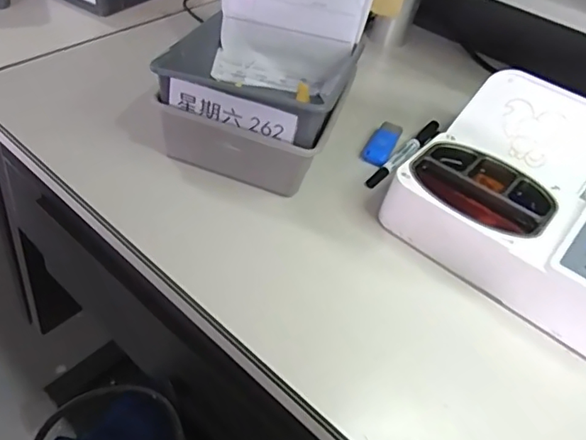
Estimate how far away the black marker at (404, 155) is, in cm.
53.6
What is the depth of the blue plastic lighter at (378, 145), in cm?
54.2
